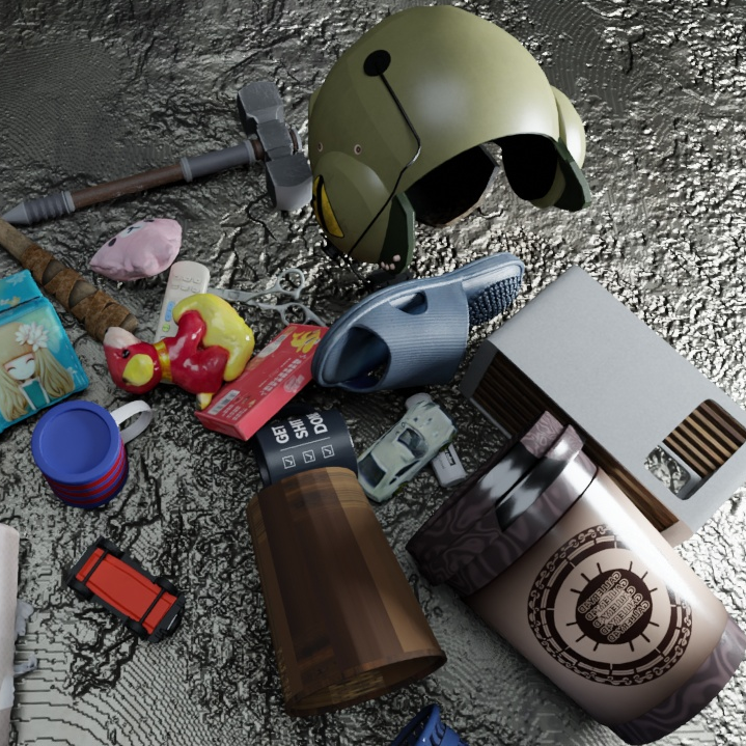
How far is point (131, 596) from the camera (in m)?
0.779
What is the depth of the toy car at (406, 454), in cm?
85.8
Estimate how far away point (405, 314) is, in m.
0.822
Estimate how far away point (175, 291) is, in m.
0.910
